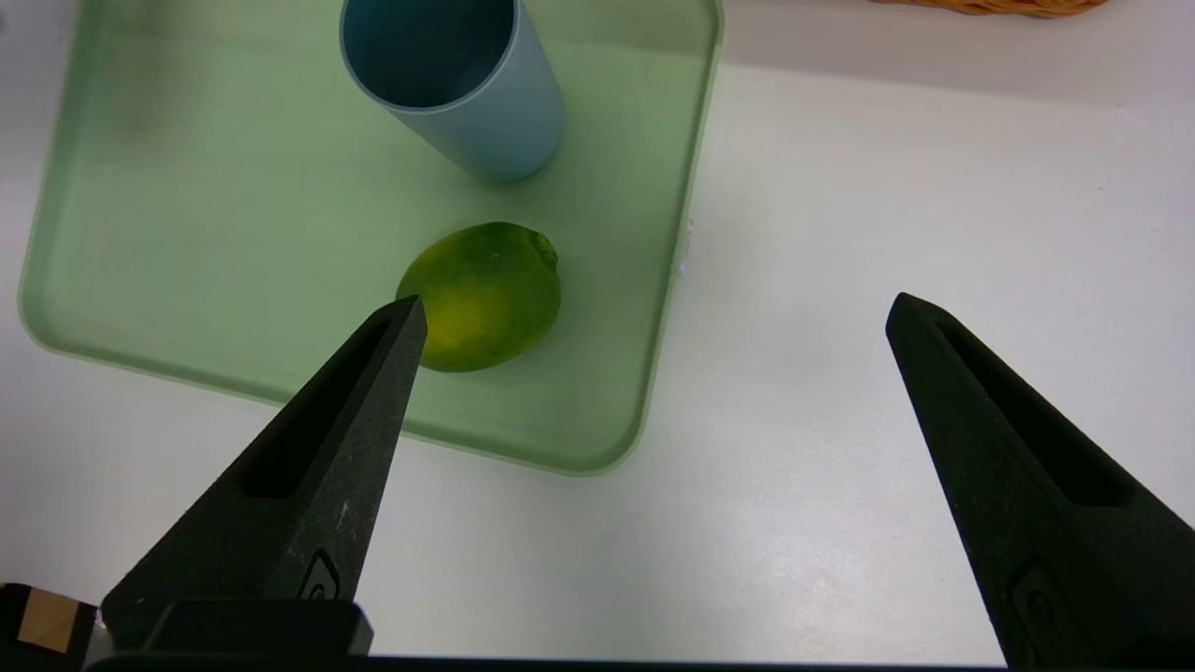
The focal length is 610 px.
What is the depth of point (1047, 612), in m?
0.068
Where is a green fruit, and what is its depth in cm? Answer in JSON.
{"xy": [483, 278], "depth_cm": 26.7}
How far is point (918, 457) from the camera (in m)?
0.295
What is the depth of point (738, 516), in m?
0.305
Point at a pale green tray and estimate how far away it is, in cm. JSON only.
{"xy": [246, 197], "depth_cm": 35.2}
